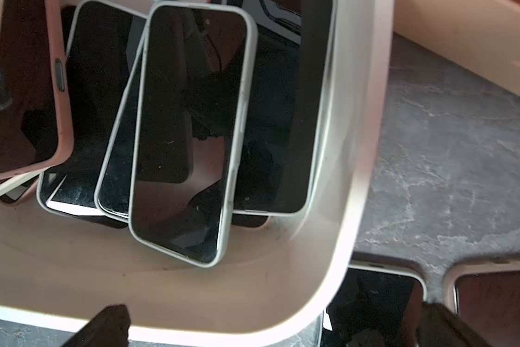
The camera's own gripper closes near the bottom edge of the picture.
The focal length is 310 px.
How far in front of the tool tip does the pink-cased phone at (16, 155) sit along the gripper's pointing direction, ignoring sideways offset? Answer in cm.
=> 11.9 cm
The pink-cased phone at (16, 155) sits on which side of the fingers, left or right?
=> left
